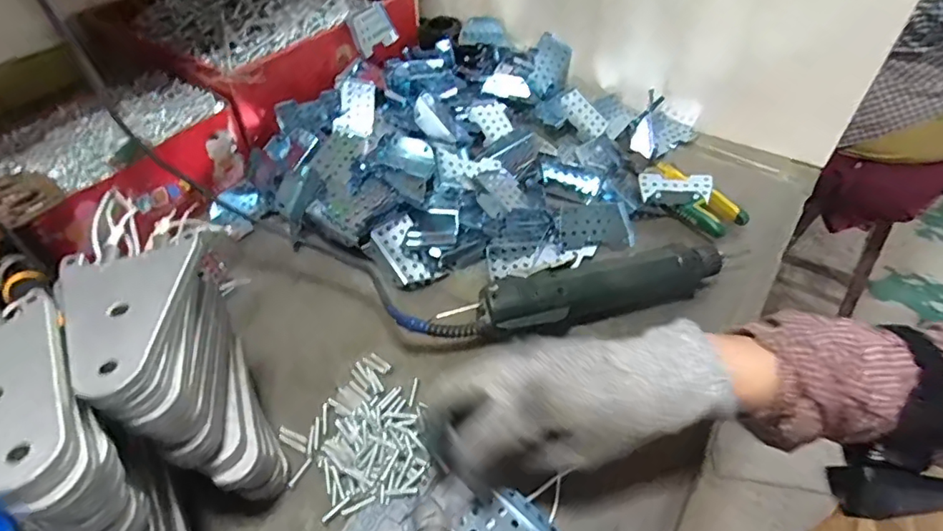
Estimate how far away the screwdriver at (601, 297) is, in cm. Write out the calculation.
Opposite edges: (480, 311), (723, 263)
Physical size across the view ≈ 20.7 cm
Apparent size = √((723 − 480)² + (311 − 263)²) = 248 px
Focal length ≈ 540 px
Distance from the camera = focal length × physical size ÷ apparent size = 540 × 20.7 ÷ 248 = 45.1 cm
